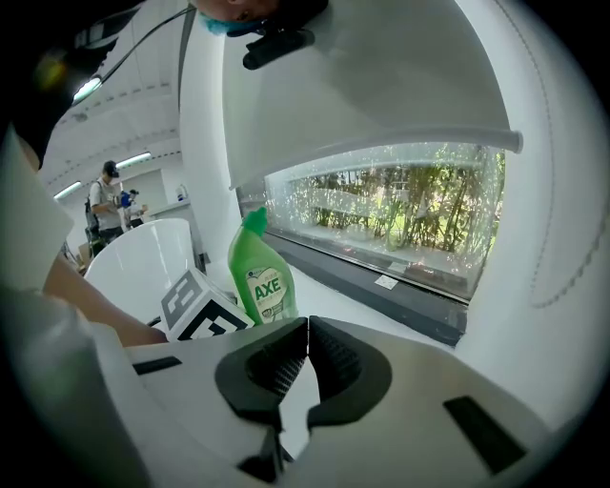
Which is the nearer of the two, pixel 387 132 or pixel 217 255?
pixel 387 132

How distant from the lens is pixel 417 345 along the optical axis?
5.4cm

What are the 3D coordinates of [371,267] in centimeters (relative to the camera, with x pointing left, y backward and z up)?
(-17.4, -36.6, -5.9)

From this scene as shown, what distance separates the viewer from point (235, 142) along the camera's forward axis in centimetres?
42.2

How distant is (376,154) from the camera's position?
326 mm

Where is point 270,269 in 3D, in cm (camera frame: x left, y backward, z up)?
(4.5, -17.6, -3.0)

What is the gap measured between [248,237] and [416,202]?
366 mm

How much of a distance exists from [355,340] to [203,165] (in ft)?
2.648

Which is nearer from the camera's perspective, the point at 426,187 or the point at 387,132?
the point at 387,132

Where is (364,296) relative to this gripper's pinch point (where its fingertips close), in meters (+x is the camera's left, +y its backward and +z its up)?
(-0.139, -0.197, -0.064)

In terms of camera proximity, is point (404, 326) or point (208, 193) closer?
point (404, 326)

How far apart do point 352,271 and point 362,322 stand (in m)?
0.137

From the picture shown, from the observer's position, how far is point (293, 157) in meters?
0.238

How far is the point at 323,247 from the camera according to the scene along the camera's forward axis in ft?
1.670

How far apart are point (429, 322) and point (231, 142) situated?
803mm

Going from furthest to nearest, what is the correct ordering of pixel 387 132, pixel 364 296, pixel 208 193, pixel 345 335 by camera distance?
1. pixel 208 193
2. pixel 364 296
3. pixel 387 132
4. pixel 345 335

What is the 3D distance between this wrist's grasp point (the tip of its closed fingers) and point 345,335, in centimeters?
4.4

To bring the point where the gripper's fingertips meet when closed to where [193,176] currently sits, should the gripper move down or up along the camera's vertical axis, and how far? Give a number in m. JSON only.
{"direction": "up", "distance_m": 0.368}

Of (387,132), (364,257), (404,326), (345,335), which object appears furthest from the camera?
(364,257)

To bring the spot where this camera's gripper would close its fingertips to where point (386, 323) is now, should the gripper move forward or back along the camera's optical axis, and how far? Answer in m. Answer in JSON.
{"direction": "forward", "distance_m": 0.142}

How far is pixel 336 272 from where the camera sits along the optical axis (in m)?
0.374

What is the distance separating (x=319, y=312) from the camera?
31.6 centimetres

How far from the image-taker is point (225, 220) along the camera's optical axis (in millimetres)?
668

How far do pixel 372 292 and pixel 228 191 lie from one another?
73.2cm

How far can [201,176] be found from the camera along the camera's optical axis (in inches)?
21.57

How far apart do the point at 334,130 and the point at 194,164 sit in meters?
0.686

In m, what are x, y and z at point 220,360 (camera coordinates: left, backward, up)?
(0.037, -0.047, -0.050)
